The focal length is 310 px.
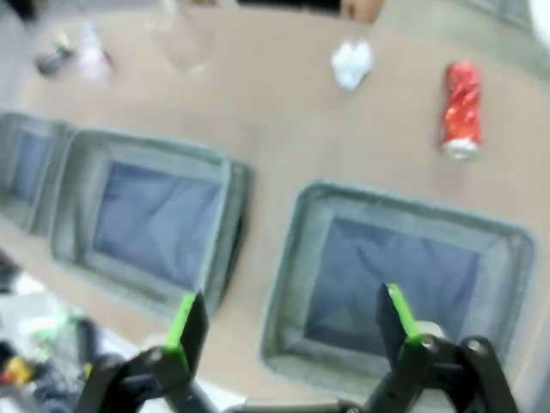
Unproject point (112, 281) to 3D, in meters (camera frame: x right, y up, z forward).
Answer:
(-0.230, -0.095, 0.400)

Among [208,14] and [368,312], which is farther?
[208,14]

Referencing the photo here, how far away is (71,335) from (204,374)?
1.595 ft

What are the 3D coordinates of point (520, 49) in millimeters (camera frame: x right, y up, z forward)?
(1324, 885, 1121)

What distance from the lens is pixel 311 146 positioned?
0.417 metres

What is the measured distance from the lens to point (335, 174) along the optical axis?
0.405m

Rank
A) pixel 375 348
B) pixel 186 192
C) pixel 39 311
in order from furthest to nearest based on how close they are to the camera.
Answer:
pixel 39 311 > pixel 186 192 > pixel 375 348

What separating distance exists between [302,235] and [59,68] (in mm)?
671

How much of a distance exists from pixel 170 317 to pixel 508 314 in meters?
0.414

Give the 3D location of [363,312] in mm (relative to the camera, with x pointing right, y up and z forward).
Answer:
(113, -122, 369)

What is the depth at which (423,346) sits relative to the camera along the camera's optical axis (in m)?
0.092

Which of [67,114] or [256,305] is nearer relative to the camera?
[256,305]

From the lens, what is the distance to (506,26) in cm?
114.7

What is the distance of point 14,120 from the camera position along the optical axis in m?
0.534

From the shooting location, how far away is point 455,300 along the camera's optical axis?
34.3cm

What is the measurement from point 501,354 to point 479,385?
307 mm

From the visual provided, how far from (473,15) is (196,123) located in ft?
5.561

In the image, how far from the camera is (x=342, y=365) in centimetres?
35.6

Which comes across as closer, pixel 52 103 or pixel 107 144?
pixel 107 144

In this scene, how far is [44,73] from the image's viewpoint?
21.10 inches

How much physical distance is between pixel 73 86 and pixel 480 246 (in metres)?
0.794

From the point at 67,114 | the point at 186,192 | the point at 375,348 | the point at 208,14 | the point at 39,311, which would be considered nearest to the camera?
the point at 375,348

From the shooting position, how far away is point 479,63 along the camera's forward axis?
1.238 feet
